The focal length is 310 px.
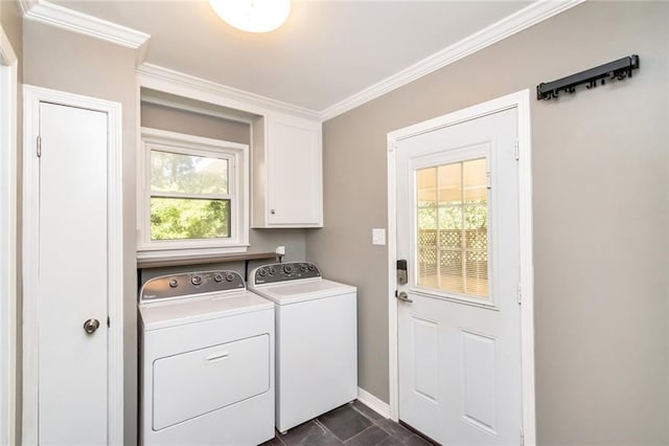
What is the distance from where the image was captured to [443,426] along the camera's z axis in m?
1.94

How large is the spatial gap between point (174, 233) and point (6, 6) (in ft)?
5.20

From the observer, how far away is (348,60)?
198 centimetres

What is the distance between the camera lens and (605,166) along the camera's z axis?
133 centimetres

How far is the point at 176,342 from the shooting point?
174 cm

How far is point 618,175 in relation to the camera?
4.25 feet

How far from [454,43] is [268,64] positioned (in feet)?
3.79

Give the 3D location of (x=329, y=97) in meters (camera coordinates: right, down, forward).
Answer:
(-0.04, -1.04, 2.56)

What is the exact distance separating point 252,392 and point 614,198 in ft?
7.18

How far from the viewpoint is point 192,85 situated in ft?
7.33

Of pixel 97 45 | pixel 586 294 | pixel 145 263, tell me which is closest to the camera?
pixel 586 294

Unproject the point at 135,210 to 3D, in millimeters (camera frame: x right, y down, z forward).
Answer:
(-1147, -69, 1776)

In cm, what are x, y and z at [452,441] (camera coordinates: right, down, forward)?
(72, 134, 189)

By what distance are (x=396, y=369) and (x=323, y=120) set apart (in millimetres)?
2204

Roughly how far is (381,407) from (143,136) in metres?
2.71

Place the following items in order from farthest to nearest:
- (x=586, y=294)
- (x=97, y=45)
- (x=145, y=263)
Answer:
(x=145, y=263) → (x=97, y=45) → (x=586, y=294)

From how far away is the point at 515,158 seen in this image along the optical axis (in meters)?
1.61

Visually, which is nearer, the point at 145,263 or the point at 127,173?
the point at 127,173

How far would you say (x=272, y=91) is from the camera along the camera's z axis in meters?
2.43

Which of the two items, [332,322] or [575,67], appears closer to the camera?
[575,67]

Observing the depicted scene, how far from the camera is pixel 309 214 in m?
2.85

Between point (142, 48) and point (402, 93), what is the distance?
1.65 meters
